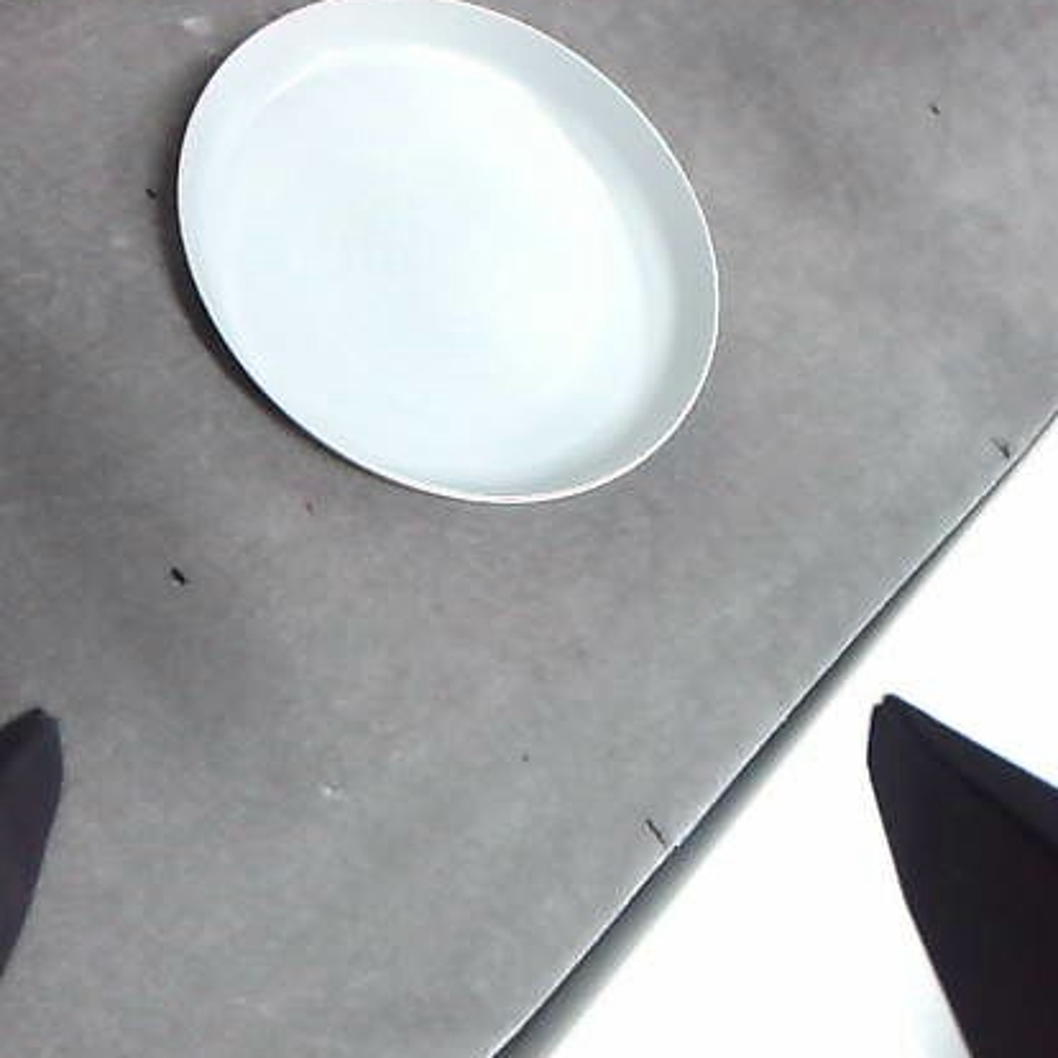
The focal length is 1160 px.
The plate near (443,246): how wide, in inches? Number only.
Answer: 7.4
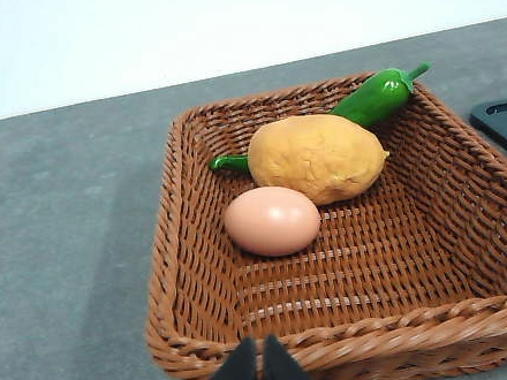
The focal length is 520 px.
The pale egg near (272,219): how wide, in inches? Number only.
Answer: 2.3
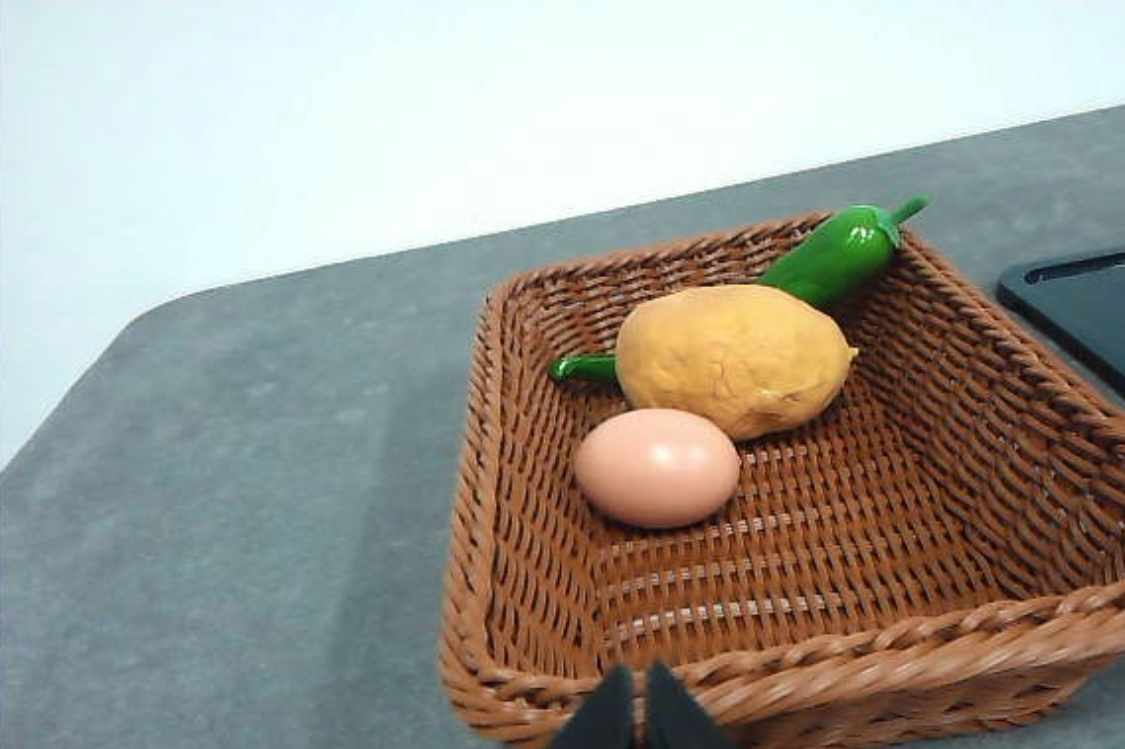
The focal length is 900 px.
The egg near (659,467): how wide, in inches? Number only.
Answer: 2.3
